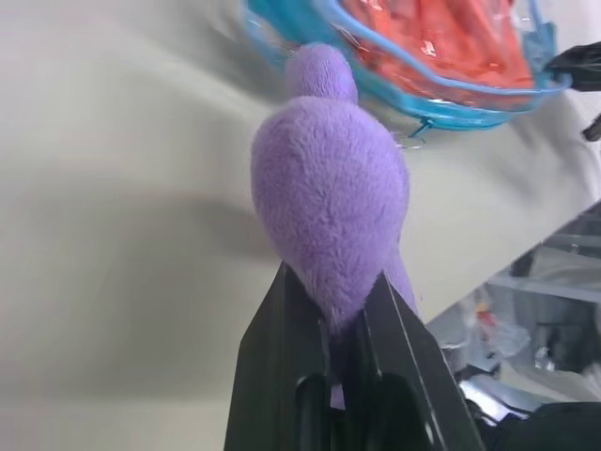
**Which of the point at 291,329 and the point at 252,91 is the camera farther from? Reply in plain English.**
the point at 252,91

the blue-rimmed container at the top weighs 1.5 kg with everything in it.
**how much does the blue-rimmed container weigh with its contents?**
it weighs 1.5 kg with everything in it.

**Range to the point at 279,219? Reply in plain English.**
Roughly 0.064 m.

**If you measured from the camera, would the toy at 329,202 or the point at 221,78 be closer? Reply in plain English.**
The toy at 329,202 is nearer the lens.

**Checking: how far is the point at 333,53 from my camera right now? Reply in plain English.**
Maybe 0.110 m.

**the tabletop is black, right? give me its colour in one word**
white

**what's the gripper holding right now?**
it's holding a fuzzy purple plush toy.

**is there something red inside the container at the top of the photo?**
yes, there's something red inside it.

